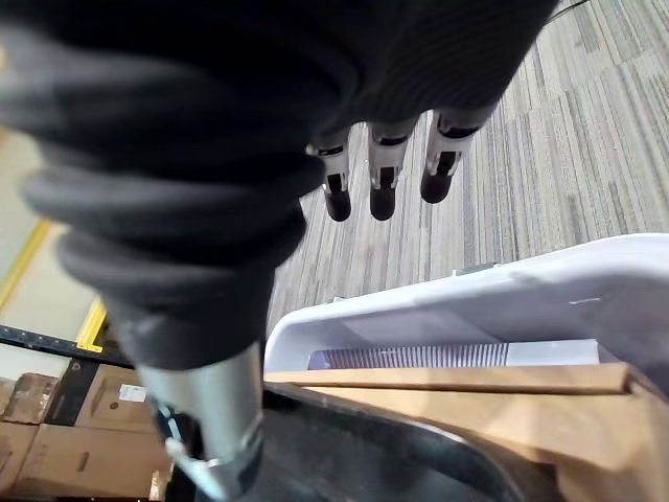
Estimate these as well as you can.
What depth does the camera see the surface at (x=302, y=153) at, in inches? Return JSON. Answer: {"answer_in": 2.5}
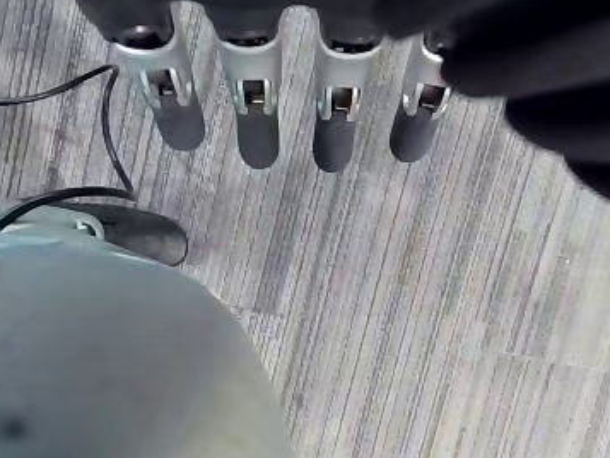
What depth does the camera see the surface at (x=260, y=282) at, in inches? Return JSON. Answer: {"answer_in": 27.3}
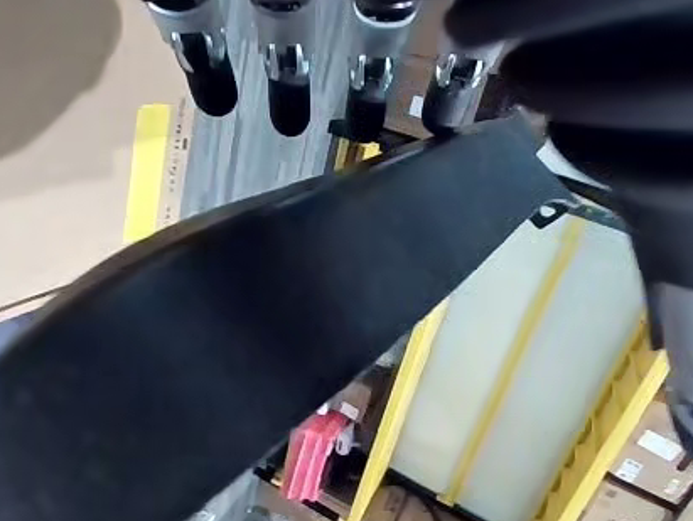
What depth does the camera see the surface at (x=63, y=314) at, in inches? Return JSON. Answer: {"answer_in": 3.5}
